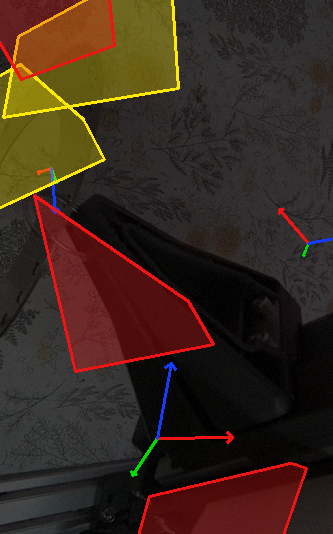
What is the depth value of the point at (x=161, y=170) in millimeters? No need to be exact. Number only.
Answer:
388
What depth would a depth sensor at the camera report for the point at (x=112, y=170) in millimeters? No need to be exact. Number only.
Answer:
359
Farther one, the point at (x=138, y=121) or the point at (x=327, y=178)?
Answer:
point at (x=327, y=178)
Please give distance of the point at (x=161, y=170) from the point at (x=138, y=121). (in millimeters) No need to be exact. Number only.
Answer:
47
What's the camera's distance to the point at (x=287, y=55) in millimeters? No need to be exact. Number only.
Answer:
472
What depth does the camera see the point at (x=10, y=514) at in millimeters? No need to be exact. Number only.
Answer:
329
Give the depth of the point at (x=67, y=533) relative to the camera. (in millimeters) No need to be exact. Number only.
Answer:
359
